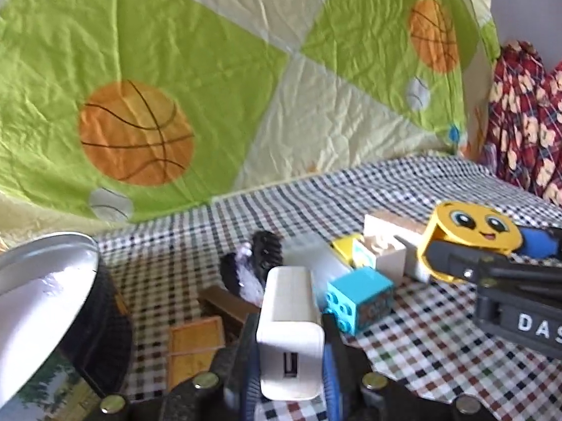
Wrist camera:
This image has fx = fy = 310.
Operator: How much is the width of the white USB charger near column 289, row 344?
1) 3.4 centimetres 2) 5.3 centimetres 3) 2.2 centimetres
Robot: 3
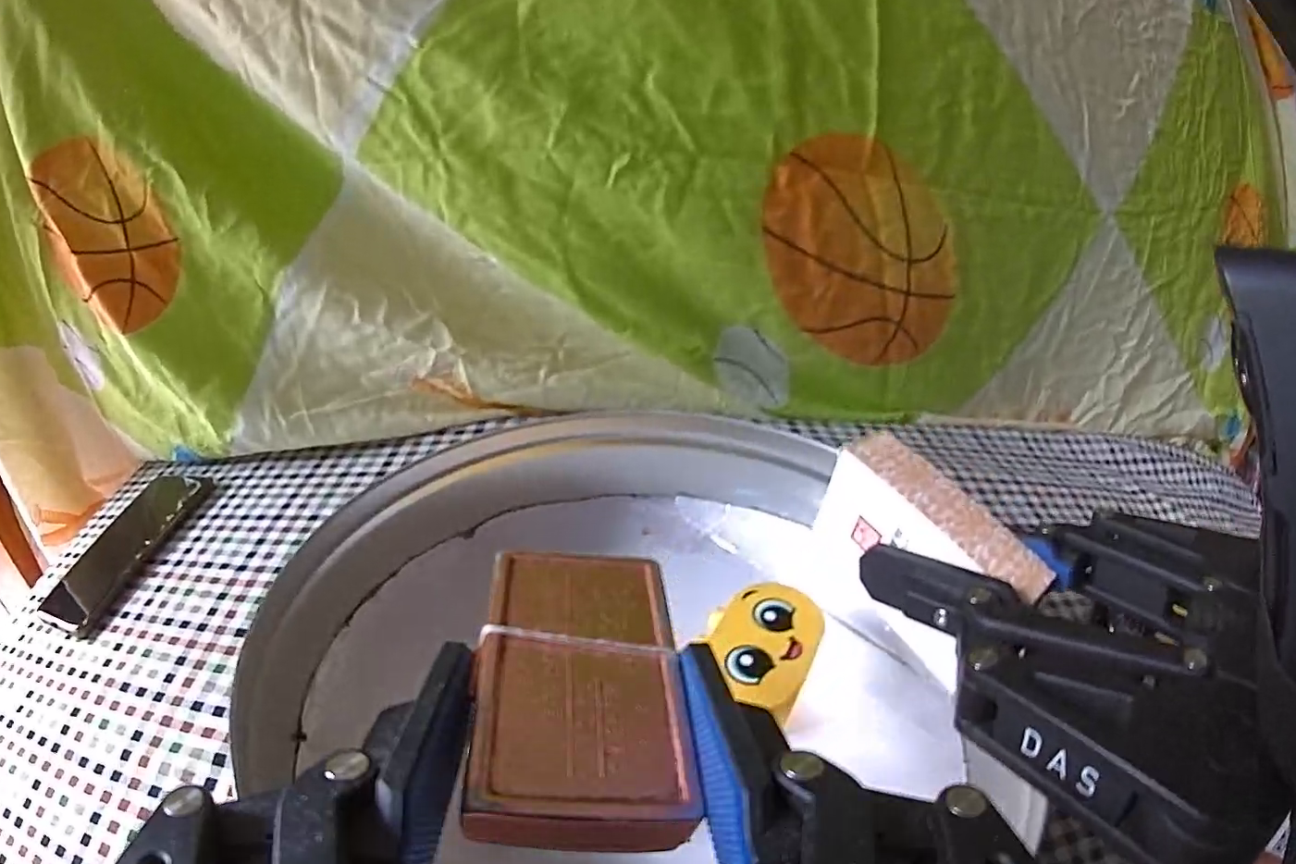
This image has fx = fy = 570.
Operator: How much is the width of the brown embossed box near column 578, row 745?
1) 4.0 centimetres 2) 16.6 centimetres 3) 8.1 centimetres
Robot: 1
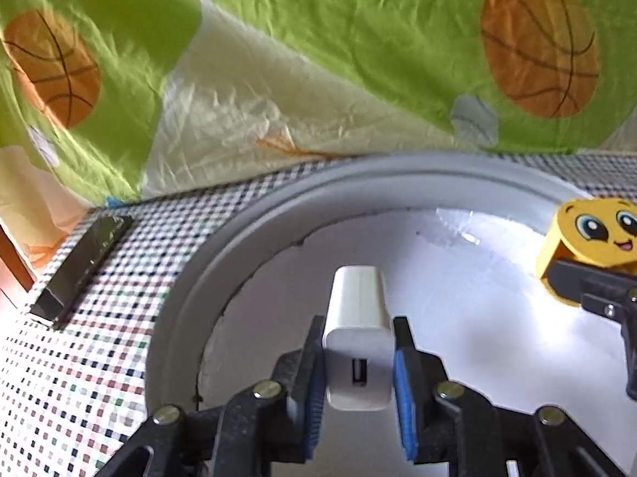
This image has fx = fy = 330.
Operator: How much is the width of the white rectangular USB charger near column 359, row 340?
1) 5.7 centimetres 2) 2.2 centimetres 3) 9.1 centimetres 4) 3.5 centimetres
Robot: 2
